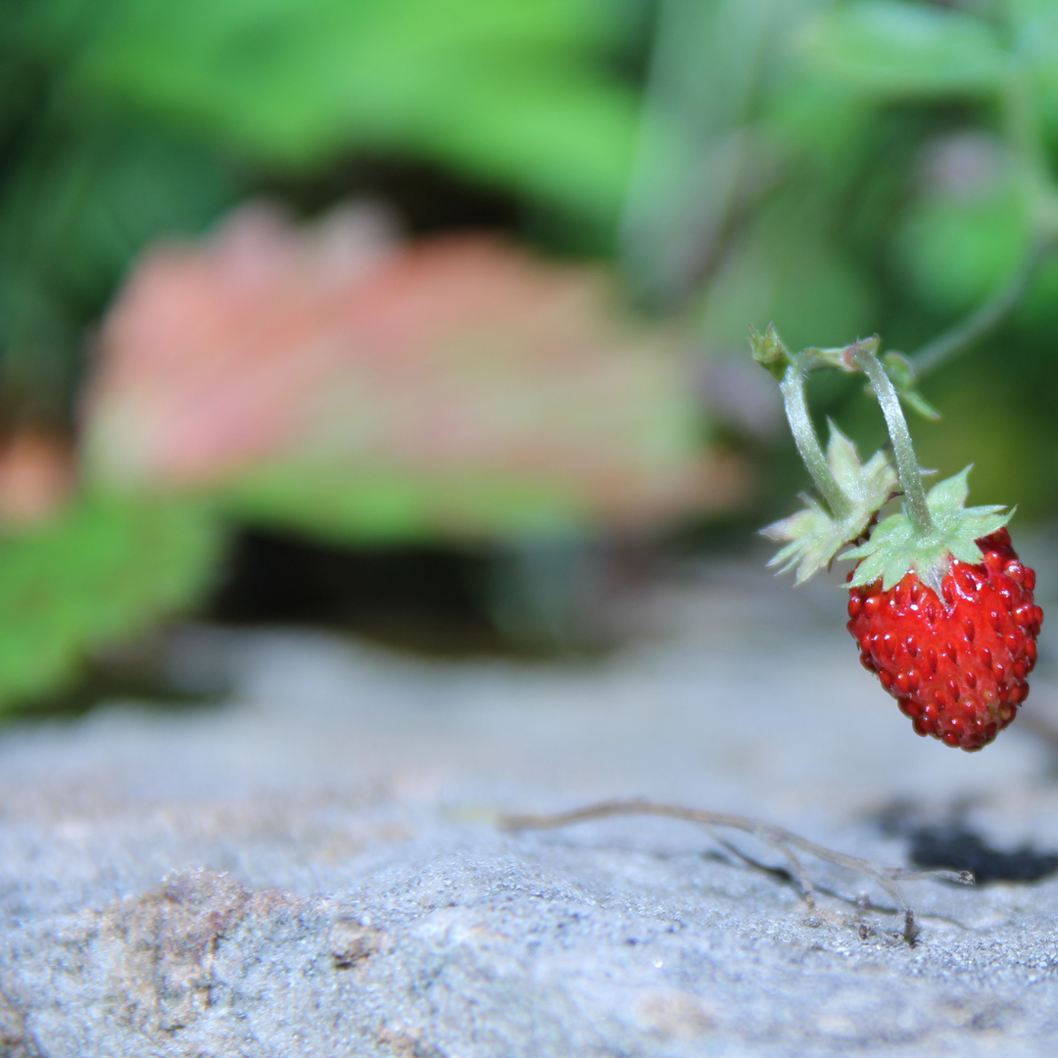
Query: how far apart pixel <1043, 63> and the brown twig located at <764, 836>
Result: 0.077 m
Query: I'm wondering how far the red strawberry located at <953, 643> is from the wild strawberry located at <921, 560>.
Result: 0.005 m
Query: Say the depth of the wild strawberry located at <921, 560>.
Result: 0.115 m
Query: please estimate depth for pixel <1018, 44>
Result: 0.168 m
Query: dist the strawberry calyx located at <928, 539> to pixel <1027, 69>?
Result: 0.065 m
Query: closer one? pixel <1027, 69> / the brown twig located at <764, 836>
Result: the brown twig located at <764, 836>
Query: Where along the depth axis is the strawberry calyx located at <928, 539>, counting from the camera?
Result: 0.115 m
